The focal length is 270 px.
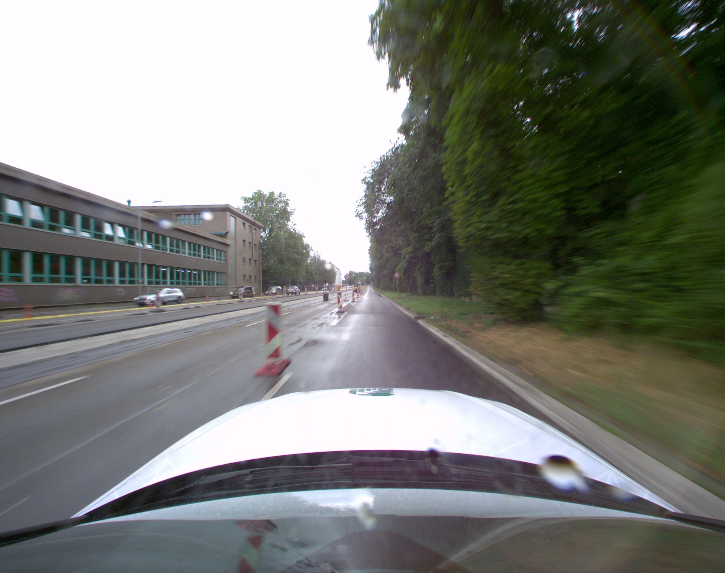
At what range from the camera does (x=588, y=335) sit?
5.27m

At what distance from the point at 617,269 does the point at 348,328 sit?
7358mm

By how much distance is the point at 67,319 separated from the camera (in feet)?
39.6

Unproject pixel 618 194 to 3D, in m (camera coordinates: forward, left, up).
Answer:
(7.01, -6.49, 2.29)

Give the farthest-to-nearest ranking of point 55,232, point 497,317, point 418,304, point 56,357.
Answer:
1. point 55,232
2. point 418,304
3. point 497,317
4. point 56,357

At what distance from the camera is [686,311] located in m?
3.97

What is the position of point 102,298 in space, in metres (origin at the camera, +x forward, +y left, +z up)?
(26.67, 26.02, -1.28)

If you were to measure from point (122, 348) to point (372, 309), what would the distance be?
13115 mm

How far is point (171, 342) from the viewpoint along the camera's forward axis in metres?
7.21

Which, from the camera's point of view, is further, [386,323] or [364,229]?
[364,229]

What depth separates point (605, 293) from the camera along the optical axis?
458 cm

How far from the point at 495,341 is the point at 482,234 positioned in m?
2.80

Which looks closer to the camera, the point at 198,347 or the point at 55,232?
the point at 198,347

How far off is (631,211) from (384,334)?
21.8ft

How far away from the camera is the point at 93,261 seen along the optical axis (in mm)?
31774

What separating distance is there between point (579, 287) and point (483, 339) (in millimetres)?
2274

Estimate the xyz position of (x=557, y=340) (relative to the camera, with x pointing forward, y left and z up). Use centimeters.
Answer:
(553, -386, -111)

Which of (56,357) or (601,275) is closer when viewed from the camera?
(601,275)

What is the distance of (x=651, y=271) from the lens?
190 inches

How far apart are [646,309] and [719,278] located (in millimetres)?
1132

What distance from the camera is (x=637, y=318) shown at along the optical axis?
4555mm

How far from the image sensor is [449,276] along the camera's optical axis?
76.0ft

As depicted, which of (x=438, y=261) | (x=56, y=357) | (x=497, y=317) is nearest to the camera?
(x=56, y=357)
